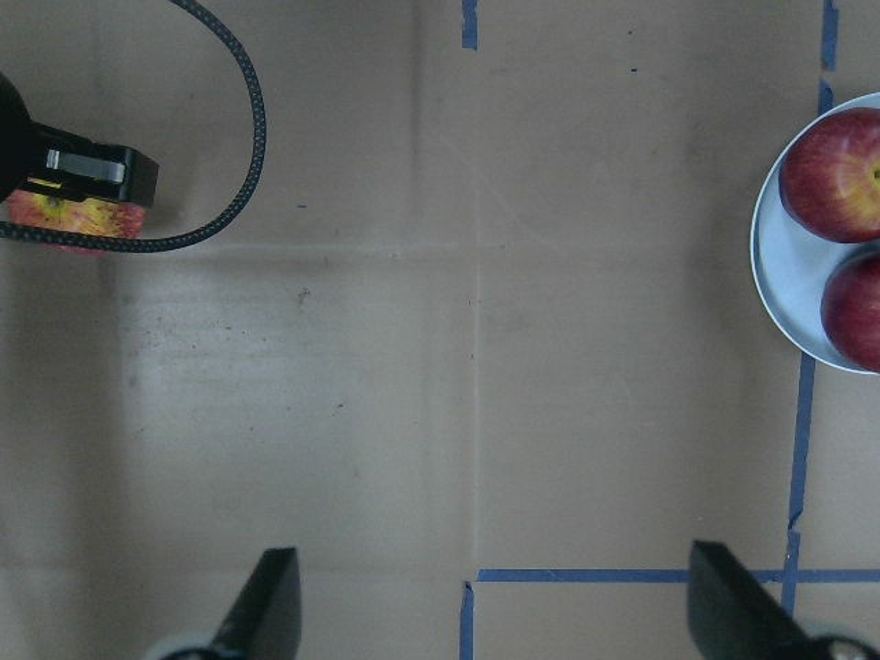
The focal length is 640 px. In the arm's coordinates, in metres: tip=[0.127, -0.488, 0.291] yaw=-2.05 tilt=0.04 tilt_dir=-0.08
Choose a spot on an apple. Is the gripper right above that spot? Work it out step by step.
Apple: at (829, 175)
Where the gripper would land: (469, 384)
Offset right in the image ≈ 0.205 m
Offset up in the image ≈ 0.127 m
Image right, in the arm's axes = (cos(yaw), sin(yaw)) = (cos(-2.05), sin(-2.05)) = (-0.461, -0.887)
Image up, in the arm's axes = (-sin(yaw), cos(yaw)) = (0.887, -0.461)
Move = offset right × image right + offset up × image up = 0.205 × (-0.461, -0.887) + 0.127 × (0.887, -0.461) = (0.018, -0.240) m
Goal = tip + move = (0.127, -0.488) + (0.018, -0.240) = (0.145, -0.728) m
Length of the move = √(0.018² + (-0.240)²) = 0.241 m
Lined up (within 0.02 m)? 0.241 ≥ 0.02, so no
